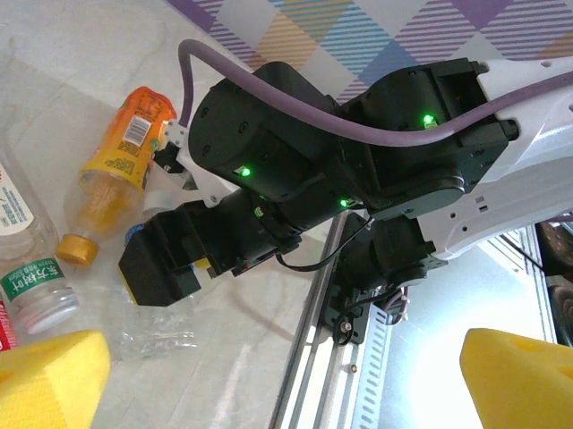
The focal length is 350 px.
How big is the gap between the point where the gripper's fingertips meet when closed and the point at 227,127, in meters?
0.123

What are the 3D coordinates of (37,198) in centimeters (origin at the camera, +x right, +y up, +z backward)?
(-23.5, 1.6, -33.5)

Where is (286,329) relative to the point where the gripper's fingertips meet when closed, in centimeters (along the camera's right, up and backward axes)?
(0.5, -10.1, -32.8)

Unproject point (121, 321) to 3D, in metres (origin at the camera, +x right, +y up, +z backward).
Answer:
(-0.152, -0.100, -0.331)

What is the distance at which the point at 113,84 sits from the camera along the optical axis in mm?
440

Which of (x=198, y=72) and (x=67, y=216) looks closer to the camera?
(x=67, y=216)

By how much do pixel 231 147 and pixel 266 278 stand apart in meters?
0.284

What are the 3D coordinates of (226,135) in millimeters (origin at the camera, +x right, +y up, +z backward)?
(-28, 41, -180)

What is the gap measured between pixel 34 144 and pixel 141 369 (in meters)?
0.252

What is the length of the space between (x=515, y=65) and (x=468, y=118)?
6.5cm

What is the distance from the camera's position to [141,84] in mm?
464

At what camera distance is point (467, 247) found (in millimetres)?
375

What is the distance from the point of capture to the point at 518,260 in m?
0.820

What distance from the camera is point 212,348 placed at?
0.366 meters

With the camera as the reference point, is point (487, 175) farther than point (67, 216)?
No

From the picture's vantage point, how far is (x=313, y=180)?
215 millimetres

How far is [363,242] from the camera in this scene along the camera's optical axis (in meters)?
0.478

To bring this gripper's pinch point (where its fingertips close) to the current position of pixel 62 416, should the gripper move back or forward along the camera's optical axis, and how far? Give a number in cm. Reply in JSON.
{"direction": "back", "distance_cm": 1.8}

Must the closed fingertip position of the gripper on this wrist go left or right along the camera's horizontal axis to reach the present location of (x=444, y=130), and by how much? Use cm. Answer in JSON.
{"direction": "right", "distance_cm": 7.9}

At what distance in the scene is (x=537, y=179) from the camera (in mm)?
313

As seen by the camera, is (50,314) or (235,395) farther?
(235,395)

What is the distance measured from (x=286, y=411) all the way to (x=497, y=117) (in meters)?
0.344

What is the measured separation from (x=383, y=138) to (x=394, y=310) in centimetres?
42.4

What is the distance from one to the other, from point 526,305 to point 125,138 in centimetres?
83.4

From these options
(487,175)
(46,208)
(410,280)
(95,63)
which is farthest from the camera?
(95,63)

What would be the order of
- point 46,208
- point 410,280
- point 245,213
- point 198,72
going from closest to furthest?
point 245,213 → point 46,208 → point 410,280 → point 198,72

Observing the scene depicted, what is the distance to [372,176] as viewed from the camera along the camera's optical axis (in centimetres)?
19.5
